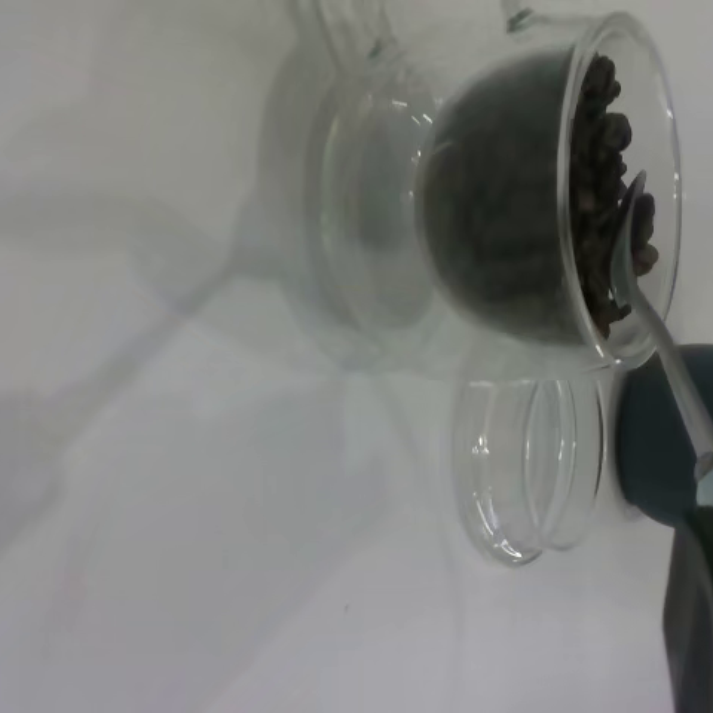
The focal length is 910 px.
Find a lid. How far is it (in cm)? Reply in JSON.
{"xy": [525, 437], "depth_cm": 36.8}
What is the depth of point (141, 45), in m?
0.206
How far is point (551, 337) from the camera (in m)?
0.234
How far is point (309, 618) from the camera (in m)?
0.256
